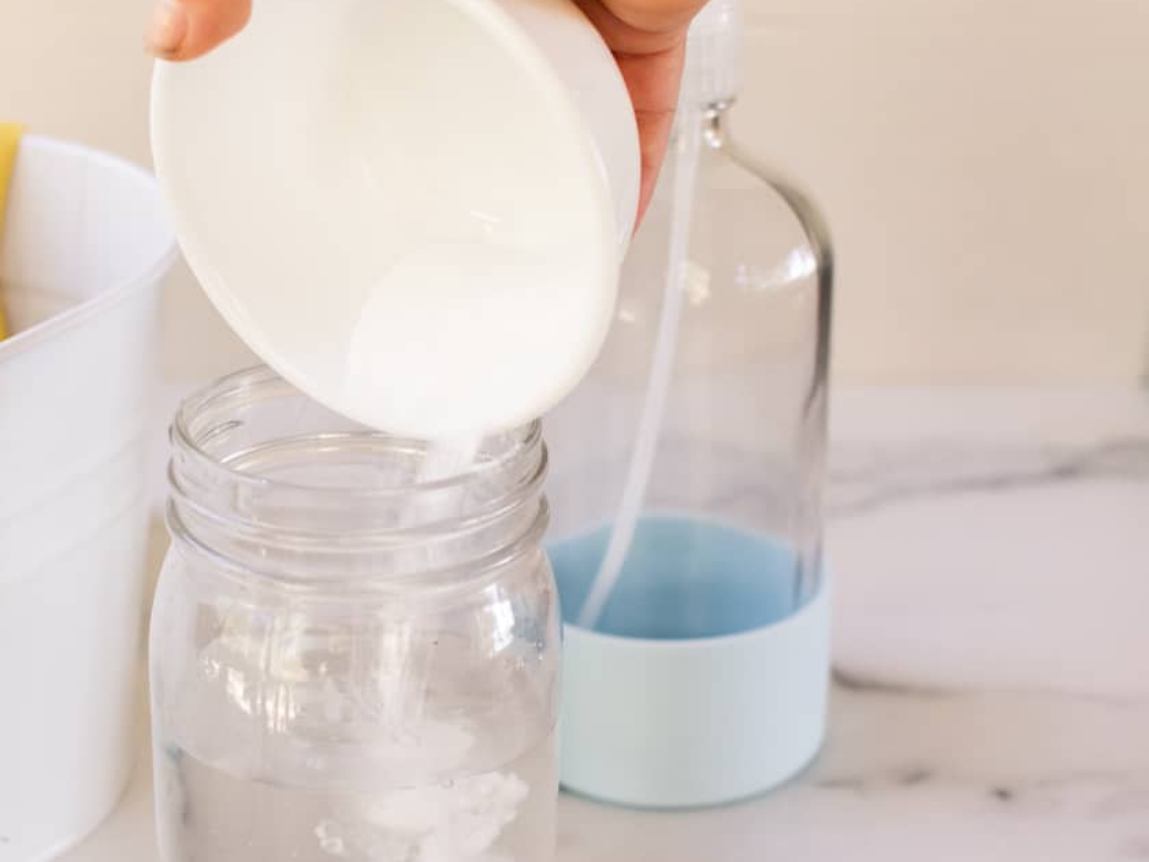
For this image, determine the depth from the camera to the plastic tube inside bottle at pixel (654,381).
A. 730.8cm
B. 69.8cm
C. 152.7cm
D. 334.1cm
B
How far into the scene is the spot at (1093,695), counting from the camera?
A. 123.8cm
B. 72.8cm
B
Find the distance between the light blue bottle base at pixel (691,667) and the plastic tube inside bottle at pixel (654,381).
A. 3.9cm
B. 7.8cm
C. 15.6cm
B
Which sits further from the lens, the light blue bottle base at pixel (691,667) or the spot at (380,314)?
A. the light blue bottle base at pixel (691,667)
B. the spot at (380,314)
A
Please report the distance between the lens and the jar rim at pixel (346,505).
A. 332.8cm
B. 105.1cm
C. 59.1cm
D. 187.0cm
C
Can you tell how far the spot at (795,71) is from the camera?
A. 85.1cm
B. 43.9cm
A
